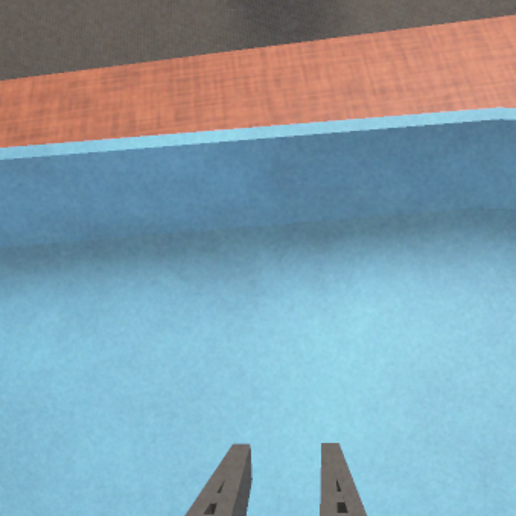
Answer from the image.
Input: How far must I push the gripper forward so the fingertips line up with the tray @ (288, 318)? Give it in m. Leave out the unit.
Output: 0.082
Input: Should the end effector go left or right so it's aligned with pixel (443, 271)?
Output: right
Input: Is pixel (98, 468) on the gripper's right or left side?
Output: left
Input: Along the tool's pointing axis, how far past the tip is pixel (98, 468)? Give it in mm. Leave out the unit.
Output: 43
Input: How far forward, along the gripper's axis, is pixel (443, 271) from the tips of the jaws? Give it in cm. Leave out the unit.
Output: 9.4
